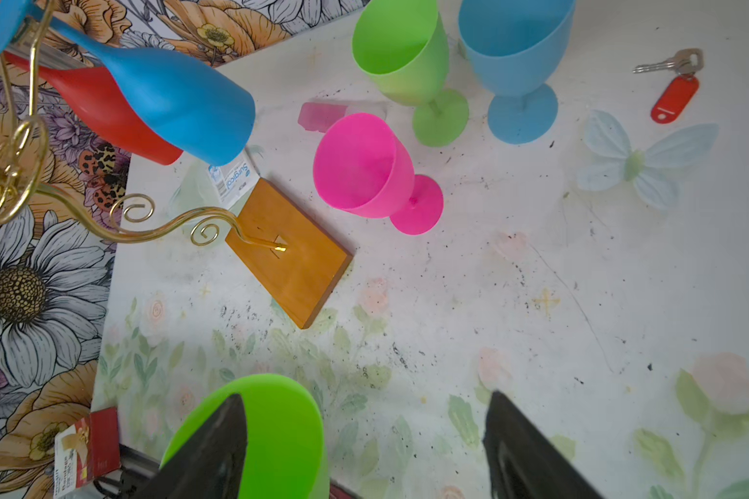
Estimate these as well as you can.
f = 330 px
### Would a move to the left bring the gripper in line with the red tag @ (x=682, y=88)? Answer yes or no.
No

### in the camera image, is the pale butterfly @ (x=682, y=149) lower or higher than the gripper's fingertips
Higher

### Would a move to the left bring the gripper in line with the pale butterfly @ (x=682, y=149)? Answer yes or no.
No

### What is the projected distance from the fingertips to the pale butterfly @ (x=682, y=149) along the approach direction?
Roughly 25.0 centimeters

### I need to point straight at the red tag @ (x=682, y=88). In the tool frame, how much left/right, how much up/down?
Right by 30.9 centimeters, up by 5.4 centimeters

